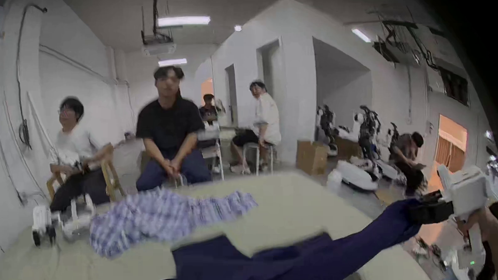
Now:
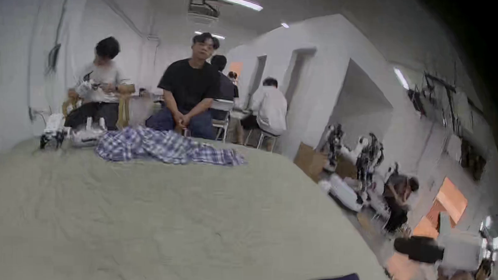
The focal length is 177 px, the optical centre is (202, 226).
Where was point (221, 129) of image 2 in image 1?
[215, 158]
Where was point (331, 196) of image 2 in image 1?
[345, 186]
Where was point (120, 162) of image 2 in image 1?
[118, 257]
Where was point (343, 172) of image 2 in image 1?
[347, 153]
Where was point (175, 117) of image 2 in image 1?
[164, 166]
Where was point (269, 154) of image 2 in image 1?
[277, 178]
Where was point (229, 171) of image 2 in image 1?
[240, 223]
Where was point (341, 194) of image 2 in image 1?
[355, 179]
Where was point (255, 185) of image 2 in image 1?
[275, 237]
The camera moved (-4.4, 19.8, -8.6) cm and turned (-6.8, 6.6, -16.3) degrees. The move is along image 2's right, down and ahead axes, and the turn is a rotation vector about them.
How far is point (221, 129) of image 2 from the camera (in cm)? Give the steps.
In image 1: (215, 158)
Lens distortion: too large to triangulate
Estimated depth ≈ 198.4 cm
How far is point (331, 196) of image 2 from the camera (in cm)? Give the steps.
In image 1: (345, 186)
Lens distortion: too large to triangulate
Estimated depth ≈ 219.8 cm
